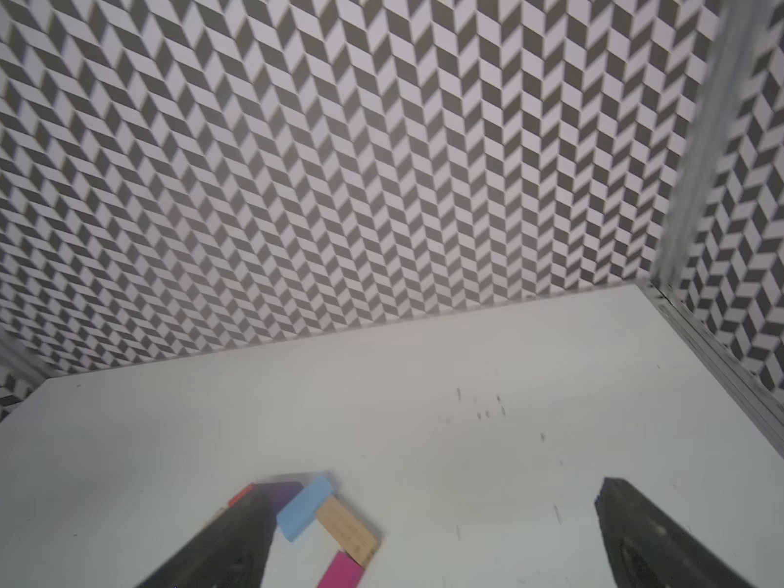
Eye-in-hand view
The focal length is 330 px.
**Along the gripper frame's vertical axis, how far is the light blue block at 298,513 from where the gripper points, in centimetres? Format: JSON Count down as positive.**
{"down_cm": 24.4}

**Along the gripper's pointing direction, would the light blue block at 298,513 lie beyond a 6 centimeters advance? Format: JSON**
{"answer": true}

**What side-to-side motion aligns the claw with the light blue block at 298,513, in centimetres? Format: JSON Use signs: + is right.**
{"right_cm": -10.6}

